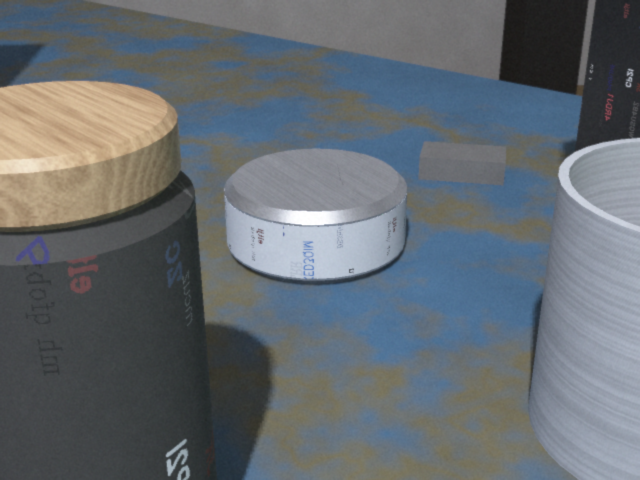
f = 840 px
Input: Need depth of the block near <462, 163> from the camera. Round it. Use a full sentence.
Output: The block near <462, 163> has a depth from the camera of 19in.
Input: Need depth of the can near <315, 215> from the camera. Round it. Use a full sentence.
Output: The can near <315, 215> has a depth from the camera of 14in.
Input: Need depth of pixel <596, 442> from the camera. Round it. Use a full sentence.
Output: Pixel <596, 442> has a depth from the camera of 10in.
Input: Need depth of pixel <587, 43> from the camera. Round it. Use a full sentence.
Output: Pixel <587, 43> has a depth from the camera of 132in.
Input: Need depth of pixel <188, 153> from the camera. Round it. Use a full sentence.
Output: Pixel <188, 153> has a depth from the camera of 20in.
